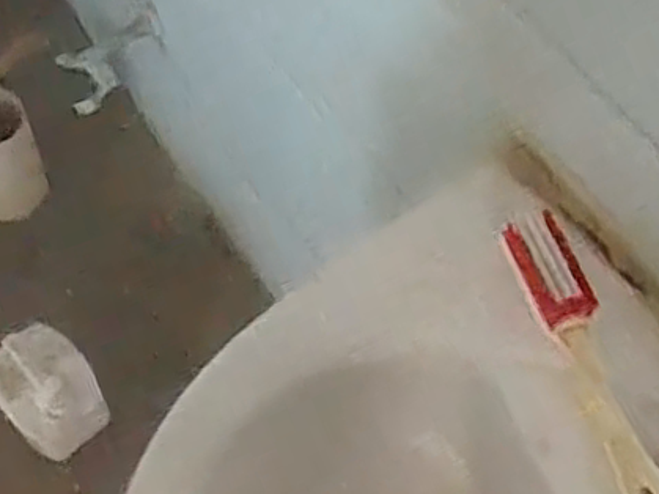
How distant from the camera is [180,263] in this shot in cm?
148.5

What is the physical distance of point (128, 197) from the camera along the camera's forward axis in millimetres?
1450

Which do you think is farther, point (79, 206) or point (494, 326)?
point (79, 206)

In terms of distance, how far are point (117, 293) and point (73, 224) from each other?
12.8cm

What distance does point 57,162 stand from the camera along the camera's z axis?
4.583 feet

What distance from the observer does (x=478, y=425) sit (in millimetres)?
586

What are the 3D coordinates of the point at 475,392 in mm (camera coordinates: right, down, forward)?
(88, 88, 591)

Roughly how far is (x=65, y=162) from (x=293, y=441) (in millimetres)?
925

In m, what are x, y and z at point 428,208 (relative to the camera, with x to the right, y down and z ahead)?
(0.062, -0.024, 0.612)

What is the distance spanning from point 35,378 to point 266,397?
655mm

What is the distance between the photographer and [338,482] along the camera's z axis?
1.935ft

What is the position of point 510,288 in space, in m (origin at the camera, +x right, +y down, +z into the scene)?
(0.111, 0.025, 0.598)

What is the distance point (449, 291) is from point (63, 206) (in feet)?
3.138

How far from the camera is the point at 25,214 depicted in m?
1.389

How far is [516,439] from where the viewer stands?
1.905 feet

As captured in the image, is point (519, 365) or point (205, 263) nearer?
point (519, 365)

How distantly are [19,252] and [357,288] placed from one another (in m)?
0.955

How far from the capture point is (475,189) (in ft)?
1.994

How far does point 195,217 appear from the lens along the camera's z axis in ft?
4.856

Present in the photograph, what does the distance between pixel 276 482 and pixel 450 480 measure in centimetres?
10.5
